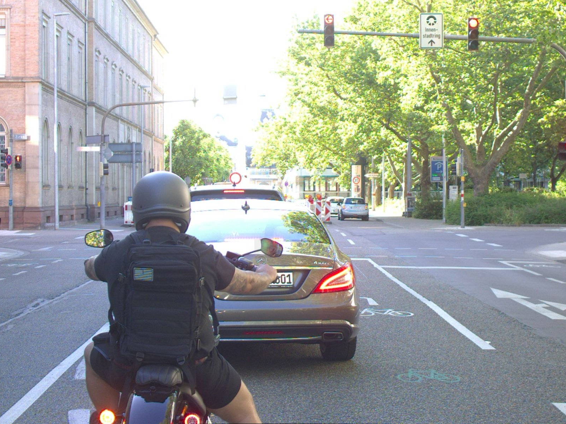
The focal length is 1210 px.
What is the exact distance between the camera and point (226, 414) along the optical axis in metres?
5.29

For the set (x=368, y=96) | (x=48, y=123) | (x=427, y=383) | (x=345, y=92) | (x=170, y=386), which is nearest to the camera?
(x=170, y=386)

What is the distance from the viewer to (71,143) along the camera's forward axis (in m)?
53.8

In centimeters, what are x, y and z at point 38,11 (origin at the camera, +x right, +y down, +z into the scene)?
(-974, -794, 4817)

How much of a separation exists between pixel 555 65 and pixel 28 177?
82.0 ft

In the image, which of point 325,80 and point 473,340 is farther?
point 325,80

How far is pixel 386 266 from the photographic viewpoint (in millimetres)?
24715

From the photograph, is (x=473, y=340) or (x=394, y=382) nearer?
(x=394, y=382)

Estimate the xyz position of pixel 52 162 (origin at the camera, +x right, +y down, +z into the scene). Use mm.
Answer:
(-9260, -1970, 48635)

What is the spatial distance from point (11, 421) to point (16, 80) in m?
41.6

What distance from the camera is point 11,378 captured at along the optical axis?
1000 centimetres

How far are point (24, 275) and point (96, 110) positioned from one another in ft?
125

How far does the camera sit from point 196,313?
4900mm

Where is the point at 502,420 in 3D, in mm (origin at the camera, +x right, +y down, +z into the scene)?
(1487, 1402, 8209)

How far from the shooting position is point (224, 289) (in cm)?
517

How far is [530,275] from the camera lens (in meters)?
23.1

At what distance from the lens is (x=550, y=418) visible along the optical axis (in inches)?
327

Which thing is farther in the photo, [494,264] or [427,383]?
[494,264]

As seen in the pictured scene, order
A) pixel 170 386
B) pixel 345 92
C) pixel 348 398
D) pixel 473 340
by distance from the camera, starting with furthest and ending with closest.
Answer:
1. pixel 345 92
2. pixel 473 340
3. pixel 348 398
4. pixel 170 386

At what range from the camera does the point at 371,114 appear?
240ft

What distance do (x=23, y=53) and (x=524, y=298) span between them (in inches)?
1351

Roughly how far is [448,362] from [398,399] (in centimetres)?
196

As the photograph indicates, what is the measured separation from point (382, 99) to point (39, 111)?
87.2 feet
